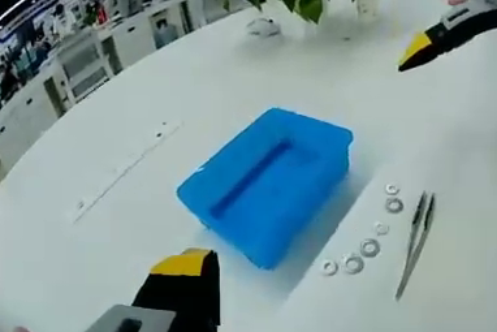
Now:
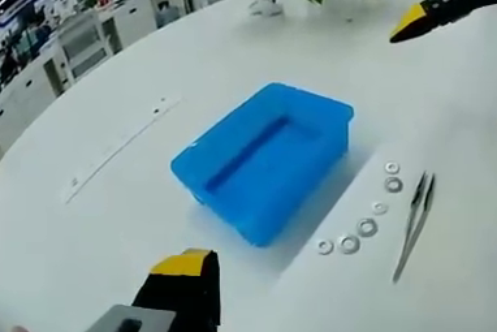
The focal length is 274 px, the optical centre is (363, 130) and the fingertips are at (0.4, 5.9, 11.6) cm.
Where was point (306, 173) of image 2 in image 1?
[309, 197]
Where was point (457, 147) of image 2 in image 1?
[457, 166]
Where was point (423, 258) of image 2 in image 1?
[425, 276]
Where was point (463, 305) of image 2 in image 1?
[465, 319]
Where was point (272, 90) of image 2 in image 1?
[273, 115]
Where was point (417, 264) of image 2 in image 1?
[419, 281]
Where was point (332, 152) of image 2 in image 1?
[333, 175]
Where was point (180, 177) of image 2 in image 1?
[185, 202]
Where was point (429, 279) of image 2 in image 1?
[432, 296]
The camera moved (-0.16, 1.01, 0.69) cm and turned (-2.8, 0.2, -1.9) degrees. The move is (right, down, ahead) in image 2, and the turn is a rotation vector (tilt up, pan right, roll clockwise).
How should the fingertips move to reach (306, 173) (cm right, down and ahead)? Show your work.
Same point in image 1: (309, 197)
Lens distortion: small
Corrected for the turn = (309, 197) rotated by (2.8, -0.2, 1.9) degrees = (307, 181)
Shift in y = 181 - 173 = 8 px, too small to triangulate
Depth by eye: about 24.1 cm
Right of the camera: about -5.2 cm
Down from the camera: about 3.9 cm
From the fingertips = (right, down, depth) - fingertips = (-5.2, 3.9, 24.1) - (0.4, 5.9, 11.6) = (-5.6, -2.0, 12.5) cm
Between the fingers? no
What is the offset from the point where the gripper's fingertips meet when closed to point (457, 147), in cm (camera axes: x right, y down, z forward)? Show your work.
Same point in image 1: (457, 166)
Lens distortion: small
Corrected for the turn = (457, 166) rotated by (2.8, -0.2, 1.9) degrees = (454, 155)
Shift in y = 155 - 147 = 8 px, too small to triangulate
Depth by eye: about 31.5 cm
Right of the camera: about 11.2 cm
Down from the camera: about 2.1 cm
From the fingertips = (right, down, depth) - fingertips = (11.2, 2.1, 31.5) - (0.4, 5.9, 11.6) = (10.8, -3.8, 19.9) cm
Between the fingers? no
